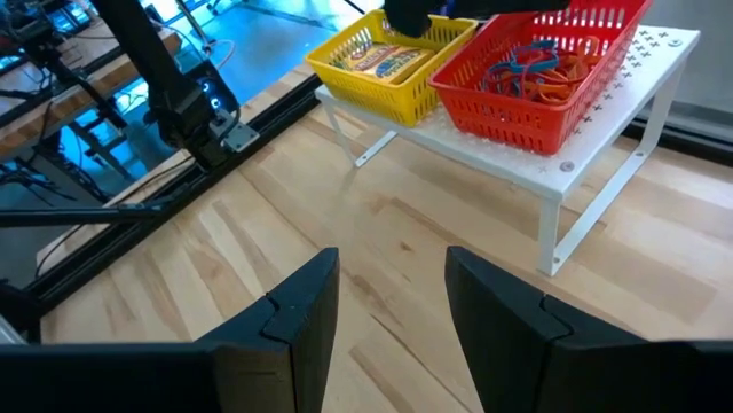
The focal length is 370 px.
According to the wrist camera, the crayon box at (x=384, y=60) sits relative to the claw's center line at 0.060 m up.
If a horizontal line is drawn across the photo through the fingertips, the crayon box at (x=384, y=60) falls above it.
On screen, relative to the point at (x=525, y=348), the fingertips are higher.
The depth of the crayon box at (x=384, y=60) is 0.384 m.
